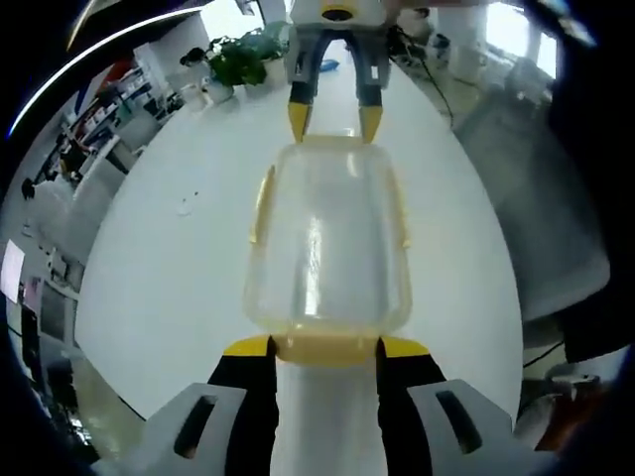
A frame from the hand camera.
Please tell me whether the spot at column 194, row 201 or the spot at column 229, row 393 is farther from the camera. Answer in a sentence.
The spot at column 194, row 201 is the farther one.
What distance separates the spot at column 144, row 229 from the camera? No need to be exact. Answer in a sentence.
Its depth is about 39 cm.
Of the spot at column 225, row 103 and the spot at column 444, row 332, which lies nearer to the camera? Answer in a sentence.
I'd say the spot at column 444, row 332.
Find the depth of the spot at column 428, row 164. No need to be exact. Answer in a sentence.
The spot at column 428, row 164 sits about 35 cm away.
